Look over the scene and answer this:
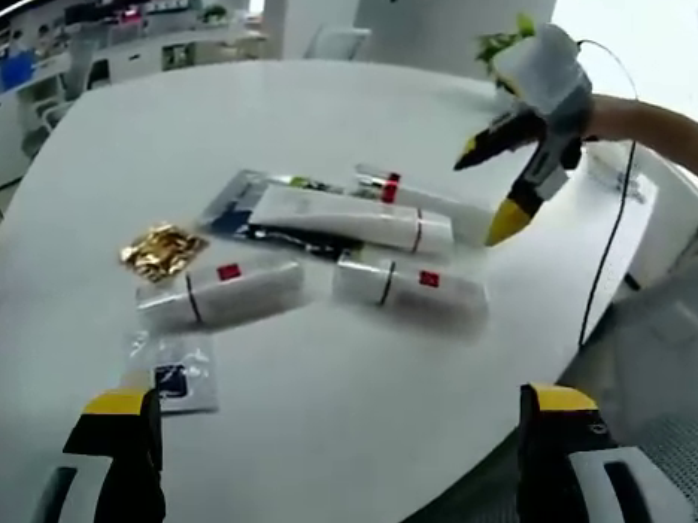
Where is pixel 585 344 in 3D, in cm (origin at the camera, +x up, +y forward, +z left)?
(-8.5, 24.4, -24.0)

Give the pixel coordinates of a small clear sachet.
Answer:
(181, 377)

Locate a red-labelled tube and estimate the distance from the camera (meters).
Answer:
(219,294), 0.199 meters

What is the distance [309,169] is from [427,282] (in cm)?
22.5

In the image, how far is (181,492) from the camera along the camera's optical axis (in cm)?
12.2

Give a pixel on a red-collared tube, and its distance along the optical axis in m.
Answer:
(430, 198), 0.305 m

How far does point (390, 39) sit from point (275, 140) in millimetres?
3053

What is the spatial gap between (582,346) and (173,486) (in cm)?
35.5

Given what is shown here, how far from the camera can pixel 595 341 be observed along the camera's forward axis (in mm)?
250

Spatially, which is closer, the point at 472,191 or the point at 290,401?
the point at 290,401

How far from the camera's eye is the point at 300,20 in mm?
2066

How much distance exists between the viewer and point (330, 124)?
1.650 ft

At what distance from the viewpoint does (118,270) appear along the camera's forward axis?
0.221 m

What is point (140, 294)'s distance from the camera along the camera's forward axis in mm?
185

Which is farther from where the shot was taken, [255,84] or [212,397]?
[255,84]

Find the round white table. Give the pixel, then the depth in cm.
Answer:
[315,102], 59.1 cm

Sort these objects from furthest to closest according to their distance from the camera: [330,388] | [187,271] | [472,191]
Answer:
[472,191] → [187,271] → [330,388]

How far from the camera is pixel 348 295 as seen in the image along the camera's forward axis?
24.8 centimetres

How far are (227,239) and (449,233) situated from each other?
20.5 cm

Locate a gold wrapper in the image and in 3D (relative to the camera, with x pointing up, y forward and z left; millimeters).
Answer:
(161,249), at (10, 245, 166)

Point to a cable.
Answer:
(600, 268)

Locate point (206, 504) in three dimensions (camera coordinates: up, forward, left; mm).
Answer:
(-136, 122, 76)

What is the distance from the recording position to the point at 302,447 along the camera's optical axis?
0.160 metres
